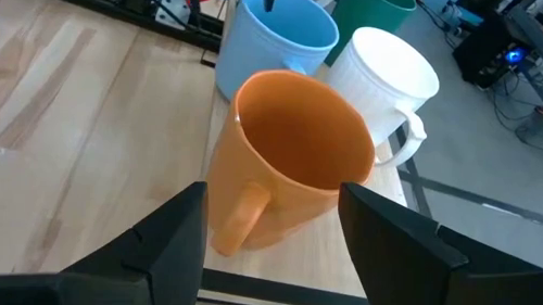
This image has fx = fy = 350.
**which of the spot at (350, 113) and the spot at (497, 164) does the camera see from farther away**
The spot at (497, 164).

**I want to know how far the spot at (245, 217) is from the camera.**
16.9 centimetres.

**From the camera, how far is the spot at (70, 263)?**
32.1 centimetres.

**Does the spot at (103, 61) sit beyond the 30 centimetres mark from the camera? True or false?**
True.

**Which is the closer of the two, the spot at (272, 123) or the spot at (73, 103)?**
The spot at (272, 123).

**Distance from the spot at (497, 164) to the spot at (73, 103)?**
277.9 centimetres.

